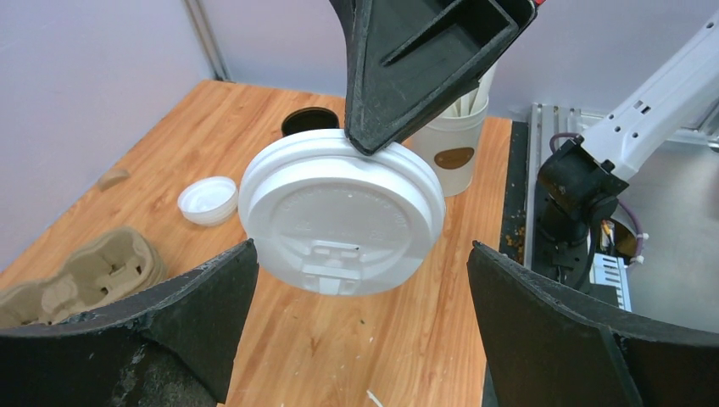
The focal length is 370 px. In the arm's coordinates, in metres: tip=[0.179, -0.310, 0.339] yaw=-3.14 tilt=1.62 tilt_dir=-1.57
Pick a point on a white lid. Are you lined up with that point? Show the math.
White lid: pixel (340, 209)
Going straight down, the gripper lands at: (362, 249)
Error right in the picture ≈ -0.006 m
Error up in the picture ≈ 0.002 m
Picture right, in the arm's axes = (cos(yaw), sin(yaw)) = (cos(-3.14), sin(-3.14)) = (-1.000, -0.002)
Picture up, in the arm's axes = (-sin(yaw), cos(yaw)) = (0.002, -1.000)
Move = error right × picture right + error up × picture up = -0.006 × (-1.000, -0.002) + 0.002 × (0.002, -1.000) = (0.006, -0.002) m
Goal = tip + move = (0.179, -0.310) + (0.006, -0.002) = (0.185, -0.312) m
Length of the move = √(0.006² + (-0.002)²) = 0.006 m
Lined up (within 0.02 m)? 0.006 < 0.02, so yes
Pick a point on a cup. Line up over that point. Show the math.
Cup: pixel (445, 142)
Going straight down, the gripper lands at: (362, 249)
Error right in the picture ≈ 0.093 m
Error up in the picture ≈ 0.317 m
Picture right, in the arm's axes = (cos(yaw), sin(yaw)) = (cos(-3.14), sin(-3.14)) = (-1.000, -0.002)
Picture up, in the arm's axes = (-sin(yaw), cos(yaw)) = (0.002, -1.000)
Move = error right × picture right + error up × picture up = 0.093 × (-1.000, -0.002) + 0.317 × (0.002, -1.000) = (-0.092, -0.317) m
Goal = tip + move = (0.179, -0.310) + (-0.092, -0.317) = (0.087, -0.627) m
Length of the move = √((-0.092)² + (-0.317)²) = 0.330 m
Lined up before moving (within 0.02 m)? 0.330 ≥ 0.02, so no
